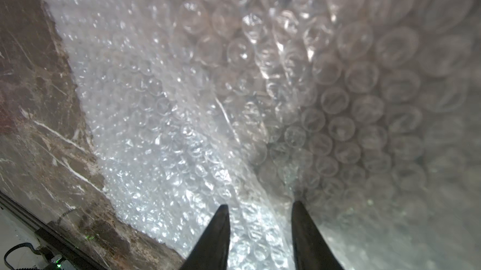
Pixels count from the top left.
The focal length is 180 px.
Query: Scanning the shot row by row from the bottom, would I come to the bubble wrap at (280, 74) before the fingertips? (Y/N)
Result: N.
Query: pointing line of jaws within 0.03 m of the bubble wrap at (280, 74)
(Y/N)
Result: N
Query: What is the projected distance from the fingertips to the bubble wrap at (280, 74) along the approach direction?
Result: About 0.4 in.
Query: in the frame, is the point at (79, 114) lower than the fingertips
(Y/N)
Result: N.
